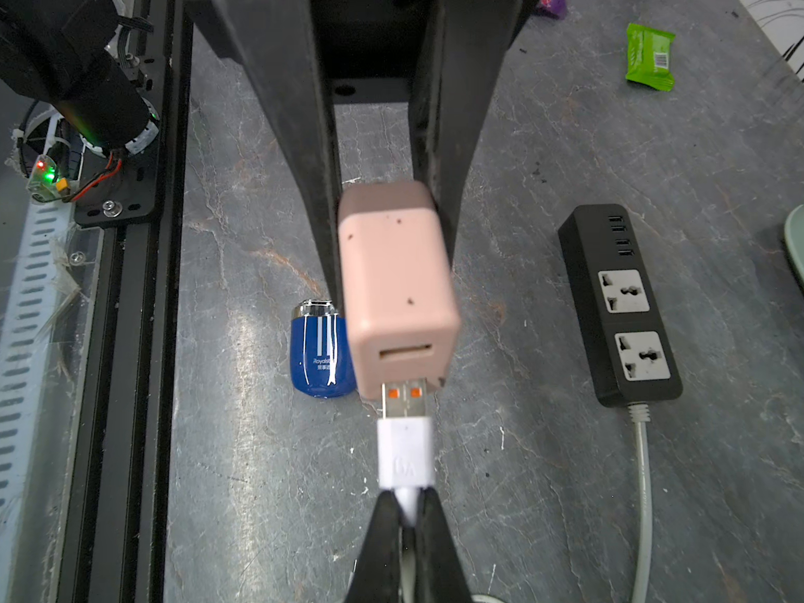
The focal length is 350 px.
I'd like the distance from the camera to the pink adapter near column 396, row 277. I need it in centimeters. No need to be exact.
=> 8 centimeters
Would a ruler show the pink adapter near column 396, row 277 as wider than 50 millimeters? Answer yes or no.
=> No
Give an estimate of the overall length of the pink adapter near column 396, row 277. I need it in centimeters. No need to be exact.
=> 5 centimeters
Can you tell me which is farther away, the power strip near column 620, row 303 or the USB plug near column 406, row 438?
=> The power strip
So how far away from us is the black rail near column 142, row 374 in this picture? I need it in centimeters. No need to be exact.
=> 28 centimeters
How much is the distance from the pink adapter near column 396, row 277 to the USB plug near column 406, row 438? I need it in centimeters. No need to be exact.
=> 4 centimeters
